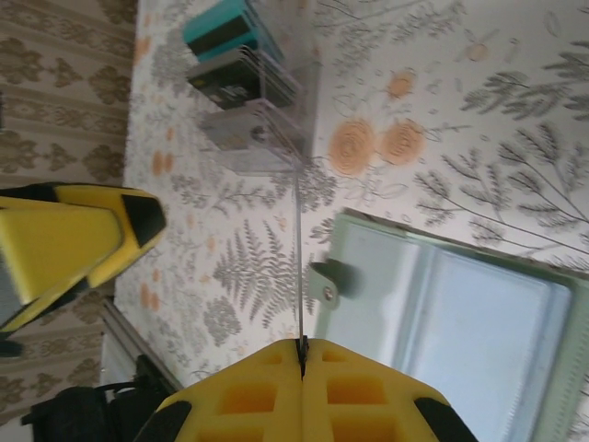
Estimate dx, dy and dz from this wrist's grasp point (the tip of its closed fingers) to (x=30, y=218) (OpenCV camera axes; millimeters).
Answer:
(-96, -36, 33)

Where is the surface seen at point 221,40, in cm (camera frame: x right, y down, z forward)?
(-6.0, -14.1, 28.0)

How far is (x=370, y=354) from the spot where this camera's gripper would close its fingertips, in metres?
0.16

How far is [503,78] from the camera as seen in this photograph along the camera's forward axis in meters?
0.19

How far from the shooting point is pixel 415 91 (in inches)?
8.87

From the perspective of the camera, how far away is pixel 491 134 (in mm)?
192

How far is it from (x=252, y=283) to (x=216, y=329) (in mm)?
89

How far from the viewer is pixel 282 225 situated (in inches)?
12.46

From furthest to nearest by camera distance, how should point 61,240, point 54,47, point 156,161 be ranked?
point 54,47 > point 156,161 > point 61,240

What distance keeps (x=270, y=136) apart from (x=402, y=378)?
0.740ft

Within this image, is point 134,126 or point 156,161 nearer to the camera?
point 156,161

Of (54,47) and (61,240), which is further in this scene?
(54,47)

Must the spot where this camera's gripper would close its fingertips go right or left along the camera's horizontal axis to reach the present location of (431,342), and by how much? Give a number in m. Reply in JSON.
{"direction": "right", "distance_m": 0.076}

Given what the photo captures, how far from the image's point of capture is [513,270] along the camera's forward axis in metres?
0.18

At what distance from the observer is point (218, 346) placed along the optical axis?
0.39m

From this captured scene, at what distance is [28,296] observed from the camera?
126 mm

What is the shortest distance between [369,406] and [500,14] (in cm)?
21.4

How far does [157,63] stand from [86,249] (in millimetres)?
481

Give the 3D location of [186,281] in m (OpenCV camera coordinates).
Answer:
(-0.139, 0.076, 0.450)

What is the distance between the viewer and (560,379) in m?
0.16

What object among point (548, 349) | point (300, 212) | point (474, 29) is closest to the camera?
point (548, 349)

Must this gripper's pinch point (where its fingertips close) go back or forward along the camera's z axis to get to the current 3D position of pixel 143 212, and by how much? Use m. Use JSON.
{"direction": "forward", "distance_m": 0.081}

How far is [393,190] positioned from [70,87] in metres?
0.62

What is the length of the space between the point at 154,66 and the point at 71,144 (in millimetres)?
221

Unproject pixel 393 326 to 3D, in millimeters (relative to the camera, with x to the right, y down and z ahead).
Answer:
(61, 67, 227)

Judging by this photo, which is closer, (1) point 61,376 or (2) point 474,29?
(2) point 474,29

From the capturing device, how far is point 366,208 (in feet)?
0.82
